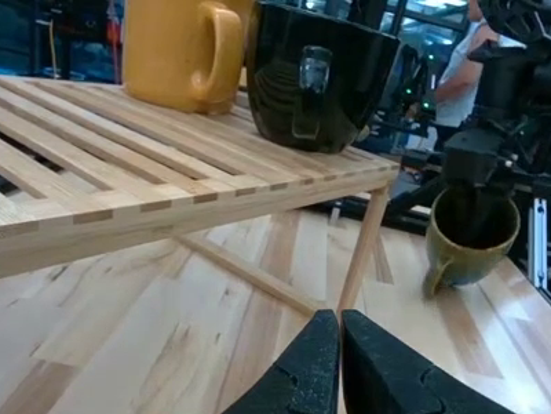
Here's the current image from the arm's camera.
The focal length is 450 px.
1. If this photo were flipped horizontally, would the yellow mug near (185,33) appear on the right or left side of the gripper?
right
2. After a vertical cut through the gripper's center, which piece, left or right, should I keep to get rid of the yellow mug?
right
